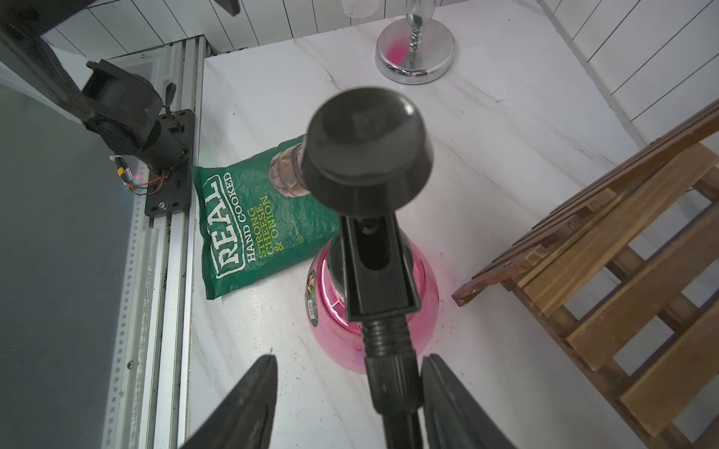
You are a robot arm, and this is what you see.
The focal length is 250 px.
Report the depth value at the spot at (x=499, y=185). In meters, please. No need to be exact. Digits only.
0.39
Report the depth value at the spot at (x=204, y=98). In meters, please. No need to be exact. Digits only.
0.50
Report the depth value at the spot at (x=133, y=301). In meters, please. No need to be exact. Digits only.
0.37
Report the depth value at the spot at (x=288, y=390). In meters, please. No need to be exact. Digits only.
0.31
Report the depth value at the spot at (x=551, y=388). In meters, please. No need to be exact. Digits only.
0.29
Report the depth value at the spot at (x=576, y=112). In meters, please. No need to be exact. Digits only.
0.43
